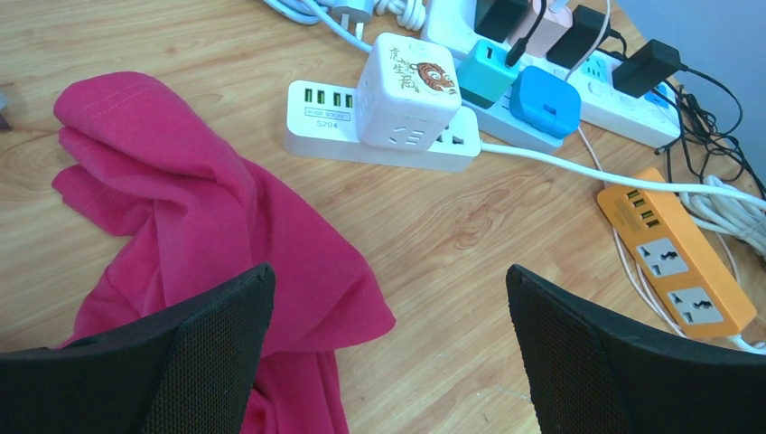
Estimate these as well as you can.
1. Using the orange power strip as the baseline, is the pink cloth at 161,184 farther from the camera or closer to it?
closer
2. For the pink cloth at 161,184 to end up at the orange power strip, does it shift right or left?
right
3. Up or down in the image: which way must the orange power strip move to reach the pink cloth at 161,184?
up
